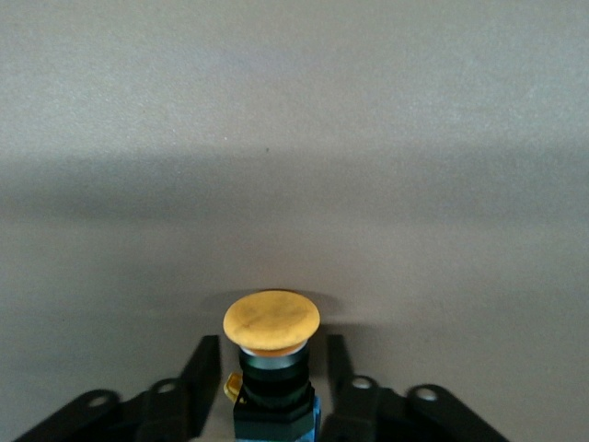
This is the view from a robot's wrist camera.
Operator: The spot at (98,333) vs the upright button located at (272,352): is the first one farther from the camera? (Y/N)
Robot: Y
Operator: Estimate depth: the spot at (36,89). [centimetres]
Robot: 14.9
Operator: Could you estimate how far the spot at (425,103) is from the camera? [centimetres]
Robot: 14.2
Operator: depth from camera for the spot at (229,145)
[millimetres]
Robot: 151
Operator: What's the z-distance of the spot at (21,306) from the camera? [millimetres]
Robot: 179
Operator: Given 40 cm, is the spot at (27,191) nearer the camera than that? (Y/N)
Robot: Y
